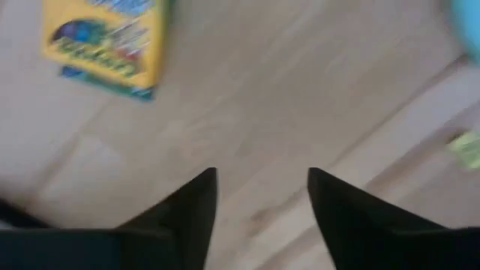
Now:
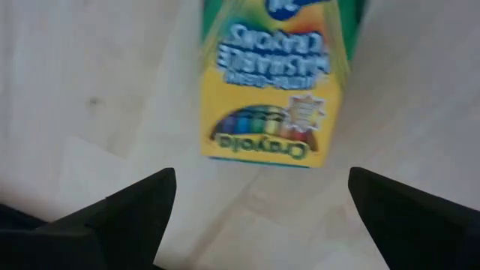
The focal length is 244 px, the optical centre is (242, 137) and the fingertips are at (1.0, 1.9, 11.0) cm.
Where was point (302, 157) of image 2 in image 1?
[132, 75]
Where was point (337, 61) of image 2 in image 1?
out of view
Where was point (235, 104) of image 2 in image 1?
[73, 14]
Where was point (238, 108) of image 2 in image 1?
[76, 19]
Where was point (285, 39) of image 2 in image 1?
out of view
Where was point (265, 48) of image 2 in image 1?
out of view
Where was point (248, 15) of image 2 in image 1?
out of view
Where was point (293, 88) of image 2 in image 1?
[123, 12]
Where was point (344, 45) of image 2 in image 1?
out of view
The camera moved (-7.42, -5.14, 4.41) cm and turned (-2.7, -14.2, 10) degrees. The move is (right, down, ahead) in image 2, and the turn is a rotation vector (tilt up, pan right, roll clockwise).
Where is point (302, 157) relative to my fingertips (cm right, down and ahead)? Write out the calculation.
In image 1: (132, 75)
Lens distortion: small
Without the rotation = (132, 75) rotated by (2.7, 14.2, -10) degrees = (188, 82)
Disparity in x = 188 - 302 = -114 px
Pixels from centre = 188 - 242 = -54 px
Depth = (focal length * move right - pixels from centre * move ahead) / disparity = (244 * (-7.42) - (-54) * 4.41) / (-114) = (-1810.48 - (-238.14)) / (-114) = -1572.34 / (-114) = 13.8 cm
Right of the camera = (x - centre x) * depth / focal length = (302 - 242) * 13.8 / 244 = 3.4 cm
Down from the camera = (y - centre y) * depth / focal length = (157 - 137) * 13.8 / 244 = 1.1 cm
Offset = (right, down, depth) - fingertips = (3.4, 1.1, 13.8) - (1.0, 1.9, 11.0) = (2.4, -0.8, 2.8) cm
Is that point where the fingertips would close? no
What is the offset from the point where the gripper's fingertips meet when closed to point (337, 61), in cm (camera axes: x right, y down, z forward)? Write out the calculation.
In image 1: out of view, so can't triangulate
Depth by eye: about 11.2 cm
Right of the camera = (x - centre x) * depth / focal length = (337 - 242) * 11.2 / 244 = 4.4 cm
Down from the camera = (y - centre y) * depth / focal length = (61 - 137) * 11.2 / 244 = -3.5 cm
Offset = (right, down, depth) - fingertips = (4.4, -3.5, 11.2) - (1.0, 1.9, 11.0) = (3.4, -5.4, 0.2) cm
Is that point where the fingertips would close? no
